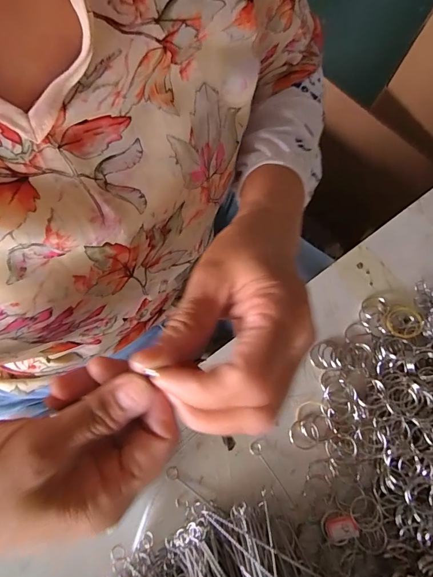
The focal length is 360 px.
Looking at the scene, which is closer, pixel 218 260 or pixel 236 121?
pixel 218 260

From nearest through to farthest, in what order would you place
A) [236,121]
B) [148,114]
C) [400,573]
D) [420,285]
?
[148,114], [236,121], [400,573], [420,285]

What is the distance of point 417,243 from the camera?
36.7 centimetres

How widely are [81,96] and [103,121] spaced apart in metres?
0.02

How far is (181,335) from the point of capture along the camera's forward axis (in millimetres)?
163

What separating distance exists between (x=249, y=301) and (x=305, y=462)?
21.9 cm

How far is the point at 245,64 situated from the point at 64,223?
145 millimetres

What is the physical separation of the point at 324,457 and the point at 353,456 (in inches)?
0.92

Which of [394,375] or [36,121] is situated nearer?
[36,121]

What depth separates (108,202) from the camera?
7.18 inches

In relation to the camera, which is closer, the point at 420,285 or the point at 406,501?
the point at 406,501

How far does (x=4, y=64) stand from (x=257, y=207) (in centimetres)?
13.4

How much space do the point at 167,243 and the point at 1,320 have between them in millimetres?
105

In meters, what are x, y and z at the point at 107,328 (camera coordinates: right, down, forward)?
(-0.077, 0.028, 0.254)

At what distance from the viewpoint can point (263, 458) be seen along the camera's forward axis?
31.0 centimetres

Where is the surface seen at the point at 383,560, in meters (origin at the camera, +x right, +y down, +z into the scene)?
(0.133, 0.217, 0.287)

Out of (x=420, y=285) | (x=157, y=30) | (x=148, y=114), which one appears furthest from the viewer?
(x=420, y=285)

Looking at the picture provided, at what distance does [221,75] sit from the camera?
0.20 meters

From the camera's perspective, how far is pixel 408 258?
0.36 meters

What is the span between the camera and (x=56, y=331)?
0.21 metres

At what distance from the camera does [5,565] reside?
0.951 feet

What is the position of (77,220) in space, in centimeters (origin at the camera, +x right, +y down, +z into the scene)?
(-6.7, -3.3, 17.3)

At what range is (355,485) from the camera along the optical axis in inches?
11.87
